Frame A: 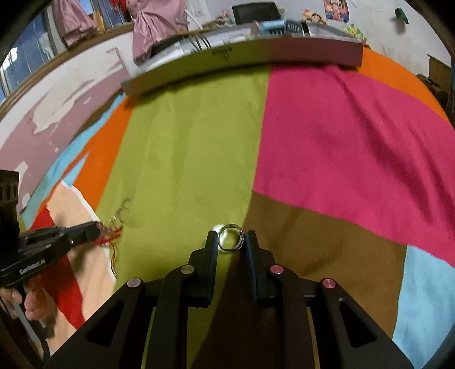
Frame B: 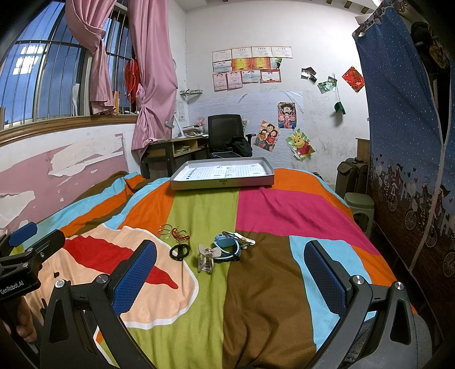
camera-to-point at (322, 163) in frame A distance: 0.12 metres
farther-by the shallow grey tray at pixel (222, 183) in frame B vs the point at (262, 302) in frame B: 0.30 metres
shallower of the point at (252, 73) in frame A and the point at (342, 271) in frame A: the point at (342, 271) in frame A
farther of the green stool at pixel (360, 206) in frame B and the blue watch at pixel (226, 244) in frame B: the green stool
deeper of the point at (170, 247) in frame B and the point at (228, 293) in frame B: the point at (170, 247) in frame B
